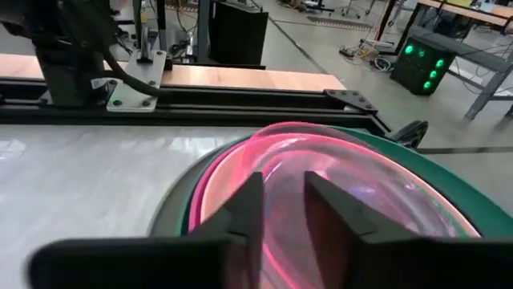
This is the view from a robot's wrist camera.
In camera coordinates, the pink plate @ <321, 160> has a depth of 20.6cm.
The lateral move that lines the hand up with the pink plate @ <321, 160> is 4.2cm to the right.
